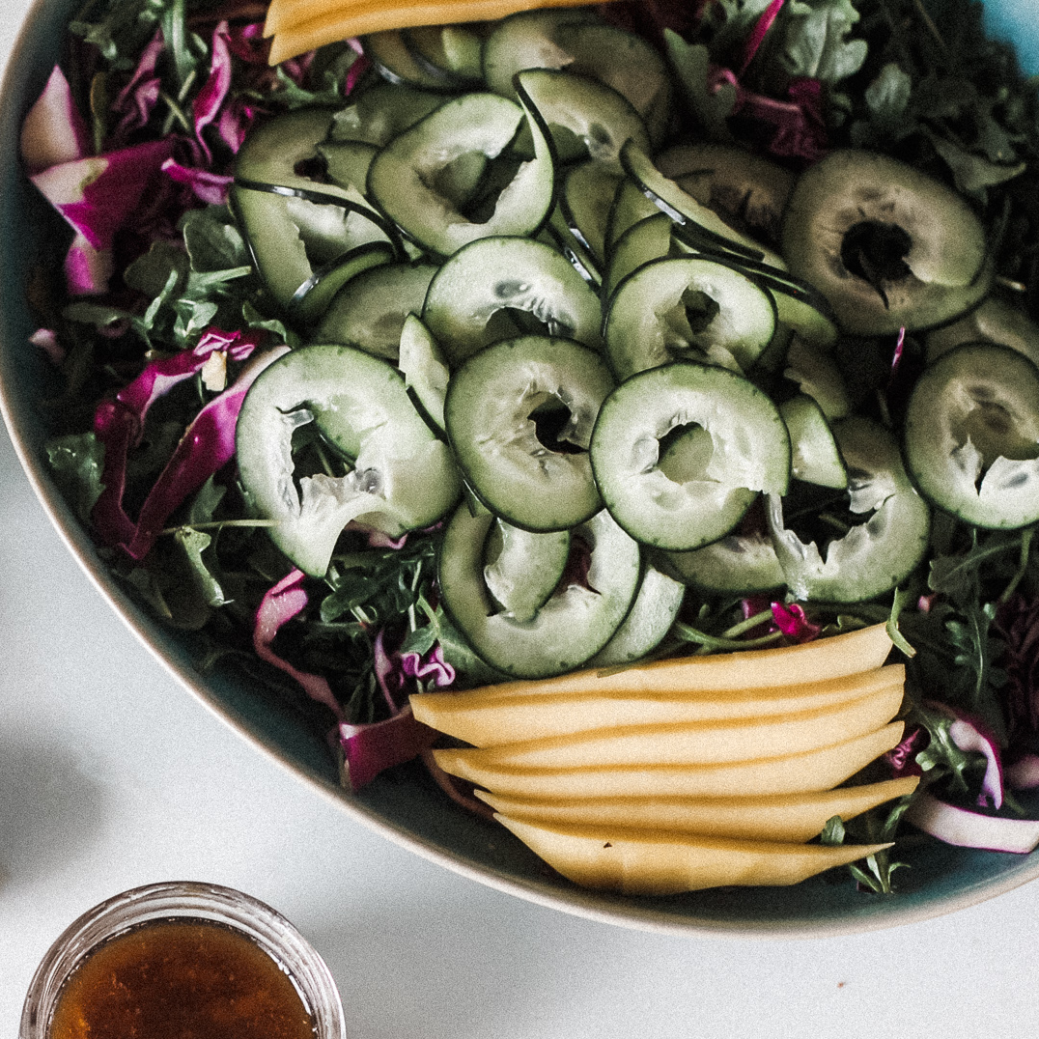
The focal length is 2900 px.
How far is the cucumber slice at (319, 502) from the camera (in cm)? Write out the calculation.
Endpoints: (289, 352), (396, 537)
Real size: about 4.5 cm
Size in pixels = sqrt((396 - 289)^2 + (537 - 352)^2) = 214 px
Depth = focal length * real size / size in pixels = 2900 * 4.5 / 214 = 61.0 cm
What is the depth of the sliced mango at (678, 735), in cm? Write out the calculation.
Endpoints: (464, 760), (903, 699)
Real size: about 9.4 cm
Size in pixels = sqrt((903 - 464)^2 + (760 - 699)^2) = 443 px
Depth = focal length * real size / size in pixels = 2900 * 9.4 / 443 = 61.5 cm
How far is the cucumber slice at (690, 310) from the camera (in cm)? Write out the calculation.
Endpoints: (604, 319), (777, 320)
Real size: about 3.6 cm
Size in pixels = sqrt((777 - 604)^2 + (320 - 319)^2) = 173 px
Depth = focal length * real size / size in pixels = 2900 * 3.6 / 173 = 60.3 cm
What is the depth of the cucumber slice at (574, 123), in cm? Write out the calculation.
Endpoints: (517, 74), (651, 148)
Real size: about 3.3 cm
Size in pixels = sqrt((651 - 517)^2 + (148 - 74)^2) = 153 px
Depth = focal length * real size / size in pixels = 2900 * 3.3 / 153 = 62.5 cm
